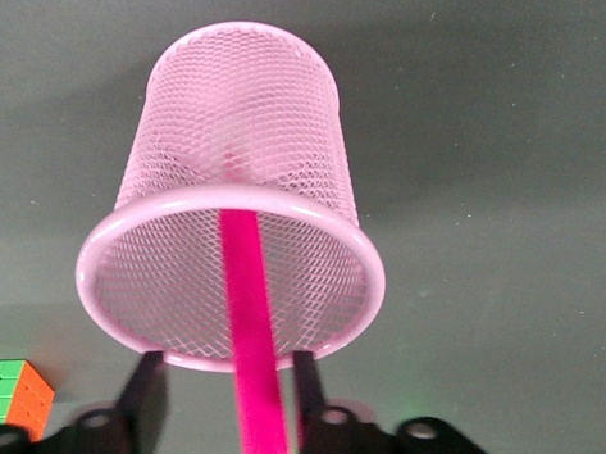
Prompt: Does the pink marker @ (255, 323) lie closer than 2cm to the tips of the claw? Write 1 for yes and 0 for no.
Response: 0

